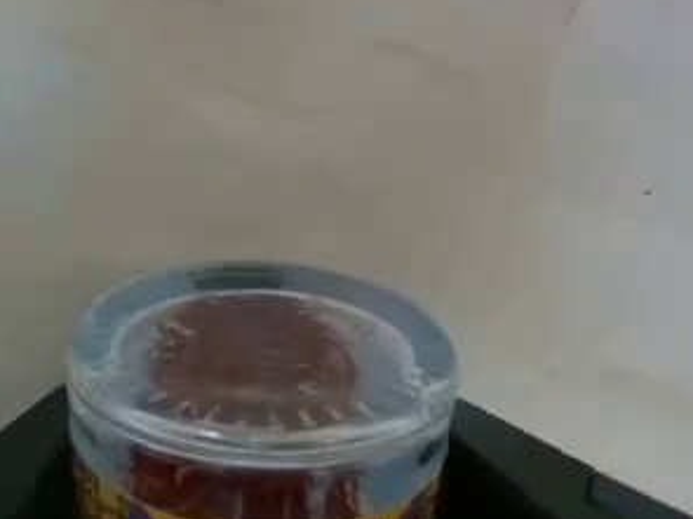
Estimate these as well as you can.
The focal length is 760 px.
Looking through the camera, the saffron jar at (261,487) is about 6.8 centimeters away.
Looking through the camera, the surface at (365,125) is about 10.5 centimeters away.
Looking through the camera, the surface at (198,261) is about 10.5 centimeters away.
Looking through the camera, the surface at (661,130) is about 11.5 centimeters away.
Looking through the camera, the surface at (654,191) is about 11.8 centimeters away.
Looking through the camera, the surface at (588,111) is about 11.2 centimeters away.
